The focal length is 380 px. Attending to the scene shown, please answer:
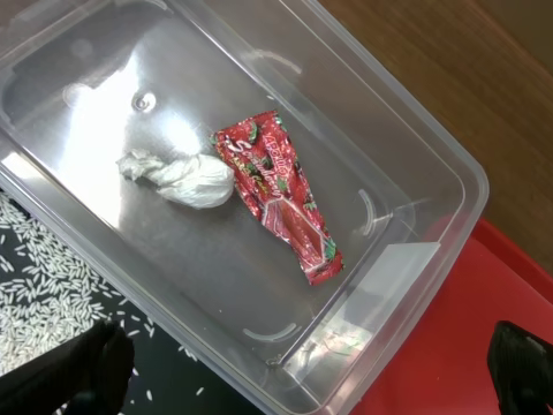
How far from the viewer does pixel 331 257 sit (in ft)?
0.904

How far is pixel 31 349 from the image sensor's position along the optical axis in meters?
0.247

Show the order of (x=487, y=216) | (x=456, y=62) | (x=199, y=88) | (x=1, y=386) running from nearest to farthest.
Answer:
(x=1, y=386), (x=199, y=88), (x=487, y=216), (x=456, y=62)

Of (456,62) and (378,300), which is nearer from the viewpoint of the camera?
(378,300)

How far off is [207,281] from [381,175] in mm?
162

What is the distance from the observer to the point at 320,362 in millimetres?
236

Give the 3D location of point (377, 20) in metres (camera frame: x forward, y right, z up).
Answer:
(0.358, 0.099, 0.184)

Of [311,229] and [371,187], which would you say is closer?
[311,229]

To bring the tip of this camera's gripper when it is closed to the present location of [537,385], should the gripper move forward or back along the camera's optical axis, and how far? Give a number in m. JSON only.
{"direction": "back", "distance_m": 0.025}

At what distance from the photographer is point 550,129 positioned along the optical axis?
1.228 feet

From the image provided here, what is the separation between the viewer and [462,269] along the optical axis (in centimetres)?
31.6

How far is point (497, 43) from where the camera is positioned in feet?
1.258

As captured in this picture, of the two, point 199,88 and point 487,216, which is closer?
point 199,88

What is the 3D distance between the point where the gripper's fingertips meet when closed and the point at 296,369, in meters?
0.184

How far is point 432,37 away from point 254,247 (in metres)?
0.281

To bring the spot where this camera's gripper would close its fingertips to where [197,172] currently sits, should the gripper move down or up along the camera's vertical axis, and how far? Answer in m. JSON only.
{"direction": "up", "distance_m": 0.057}

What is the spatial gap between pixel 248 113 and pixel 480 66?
0.842 ft

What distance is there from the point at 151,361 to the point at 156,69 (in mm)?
216

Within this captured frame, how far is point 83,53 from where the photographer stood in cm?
29.4

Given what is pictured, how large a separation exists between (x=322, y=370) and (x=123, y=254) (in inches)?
5.86

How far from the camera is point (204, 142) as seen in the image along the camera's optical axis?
0.970 ft

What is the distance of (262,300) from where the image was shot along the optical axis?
279 mm

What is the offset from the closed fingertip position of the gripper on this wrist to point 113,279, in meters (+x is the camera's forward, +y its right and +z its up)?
(0.073, -0.078, 0.003)

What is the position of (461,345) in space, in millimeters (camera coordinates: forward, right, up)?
(302, 157, -117)

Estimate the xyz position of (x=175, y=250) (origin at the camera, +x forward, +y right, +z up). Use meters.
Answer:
(0.275, -0.071, -0.031)

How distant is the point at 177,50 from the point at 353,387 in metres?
0.276

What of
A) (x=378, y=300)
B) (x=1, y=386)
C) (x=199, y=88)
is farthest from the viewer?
(x=199, y=88)
